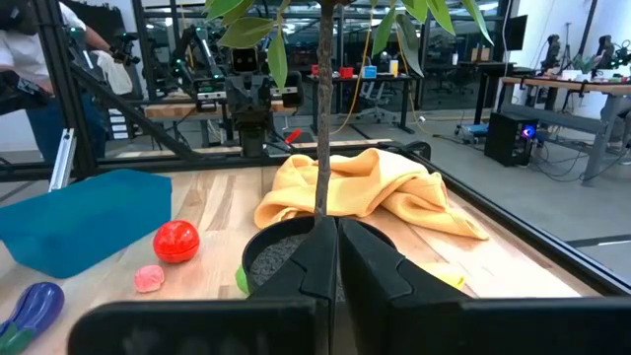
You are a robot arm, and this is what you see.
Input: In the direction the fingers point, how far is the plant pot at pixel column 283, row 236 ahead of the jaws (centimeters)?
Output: 16.4 centimeters
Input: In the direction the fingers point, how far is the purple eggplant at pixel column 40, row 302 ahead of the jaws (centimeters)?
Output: 14.3 centimeters
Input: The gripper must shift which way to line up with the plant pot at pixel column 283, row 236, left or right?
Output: Left
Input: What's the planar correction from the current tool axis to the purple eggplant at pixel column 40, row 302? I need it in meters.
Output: Left by 0.267 meters, down by 0.160 meters
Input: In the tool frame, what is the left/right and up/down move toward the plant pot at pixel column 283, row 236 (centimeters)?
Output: Left by 3.8 centimeters, down by 10.0 centimeters
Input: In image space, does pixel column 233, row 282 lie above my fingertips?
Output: No
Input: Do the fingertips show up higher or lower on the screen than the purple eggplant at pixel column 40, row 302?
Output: Higher
